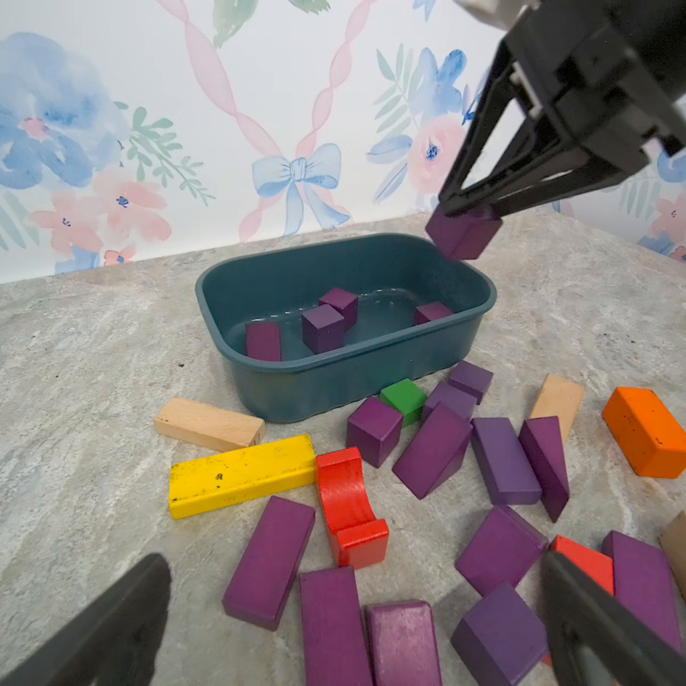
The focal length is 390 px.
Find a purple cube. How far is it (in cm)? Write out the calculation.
Pixel: (462, 236)
Edge pixels: (436, 208), (486, 245)
Size in pixels = √((486 − 436)² + (245 − 208)²) = 62 px
Physical size ≈ 3.6 cm
Depth = focal length × physical size / size in pixels = 390 × 3.6 / 62 = 22.6 cm
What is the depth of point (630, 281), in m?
0.505
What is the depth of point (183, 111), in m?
0.465
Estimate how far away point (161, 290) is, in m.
0.431
